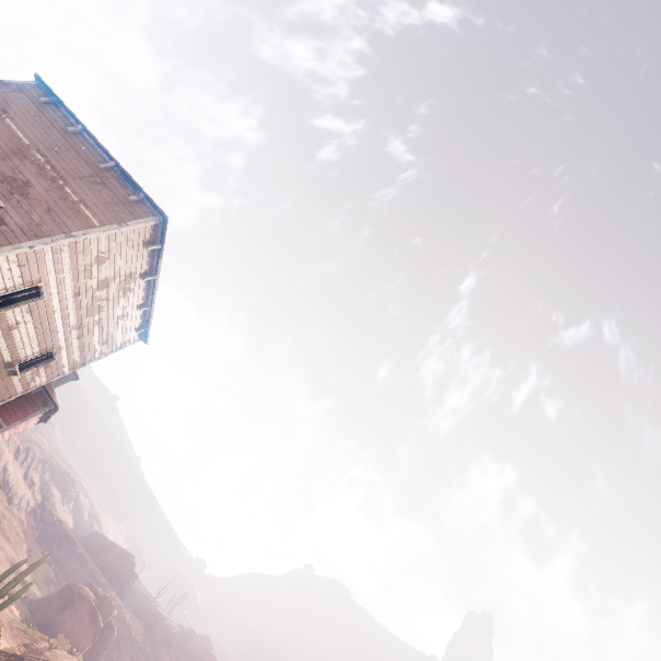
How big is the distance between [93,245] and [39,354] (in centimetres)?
546

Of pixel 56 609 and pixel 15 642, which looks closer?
pixel 15 642

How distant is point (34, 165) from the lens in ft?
37.2

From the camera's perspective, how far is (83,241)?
35.7 feet

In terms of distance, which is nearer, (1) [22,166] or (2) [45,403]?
(1) [22,166]

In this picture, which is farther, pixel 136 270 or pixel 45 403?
pixel 45 403

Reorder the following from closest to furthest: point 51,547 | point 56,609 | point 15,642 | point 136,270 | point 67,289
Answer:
point 67,289, point 136,270, point 15,642, point 56,609, point 51,547

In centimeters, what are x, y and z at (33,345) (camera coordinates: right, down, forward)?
(-1097, 51, 1278)

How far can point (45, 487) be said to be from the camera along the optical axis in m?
62.3

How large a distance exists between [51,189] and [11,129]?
10.0ft

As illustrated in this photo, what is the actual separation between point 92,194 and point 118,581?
2906 inches

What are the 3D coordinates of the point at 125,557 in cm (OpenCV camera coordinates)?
(-3744, 4092, 6384)

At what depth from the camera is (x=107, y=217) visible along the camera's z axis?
11507mm

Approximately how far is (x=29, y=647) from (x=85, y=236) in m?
26.3

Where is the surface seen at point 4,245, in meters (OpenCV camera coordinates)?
(-8.91, -2.33, 9.42)

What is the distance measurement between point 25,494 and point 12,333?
6305 centimetres

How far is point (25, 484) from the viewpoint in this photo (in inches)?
2263

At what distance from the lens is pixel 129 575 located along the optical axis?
61917 mm

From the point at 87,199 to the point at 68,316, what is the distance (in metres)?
4.43

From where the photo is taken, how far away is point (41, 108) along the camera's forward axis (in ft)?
42.4

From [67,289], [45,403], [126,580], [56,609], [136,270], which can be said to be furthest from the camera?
[126,580]

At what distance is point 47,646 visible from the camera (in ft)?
73.3

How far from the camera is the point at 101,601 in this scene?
128 ft
